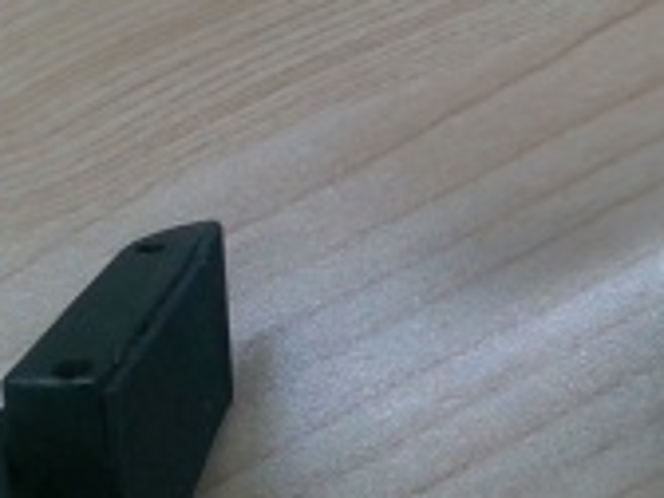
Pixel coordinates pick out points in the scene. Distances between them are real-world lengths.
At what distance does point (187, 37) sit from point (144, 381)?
81mm

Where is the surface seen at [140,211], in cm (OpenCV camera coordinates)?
(-2.7, -0.5, 12.4)

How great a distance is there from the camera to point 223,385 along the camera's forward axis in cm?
10.5

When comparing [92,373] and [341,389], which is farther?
[341,389]

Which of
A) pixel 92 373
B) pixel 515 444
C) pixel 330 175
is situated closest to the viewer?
pixel 92 373

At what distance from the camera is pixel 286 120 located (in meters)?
0.130

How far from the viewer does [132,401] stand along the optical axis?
6.9 centimetres

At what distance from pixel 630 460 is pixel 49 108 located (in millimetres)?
97

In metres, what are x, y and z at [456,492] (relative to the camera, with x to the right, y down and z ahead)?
(0.015, 0.029, 0.102)

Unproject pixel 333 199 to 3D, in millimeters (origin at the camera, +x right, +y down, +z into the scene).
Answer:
(1, -7, 122)

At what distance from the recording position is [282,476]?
105 millimetres

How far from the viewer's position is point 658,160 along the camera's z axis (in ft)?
0.398

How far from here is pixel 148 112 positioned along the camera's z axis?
0.434 feet

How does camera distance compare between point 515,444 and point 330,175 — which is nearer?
point 515,444

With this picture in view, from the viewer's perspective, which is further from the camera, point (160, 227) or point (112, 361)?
point (160, 227)

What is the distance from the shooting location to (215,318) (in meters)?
0.090

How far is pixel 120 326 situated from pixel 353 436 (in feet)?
0.139

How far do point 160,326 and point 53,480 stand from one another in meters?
0.015

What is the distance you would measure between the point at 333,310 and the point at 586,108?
0.162 ft

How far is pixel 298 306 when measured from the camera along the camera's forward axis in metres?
0.115

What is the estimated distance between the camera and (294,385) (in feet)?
0.361

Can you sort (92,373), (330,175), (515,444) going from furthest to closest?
(330,175) > (515,444) > (92,373)
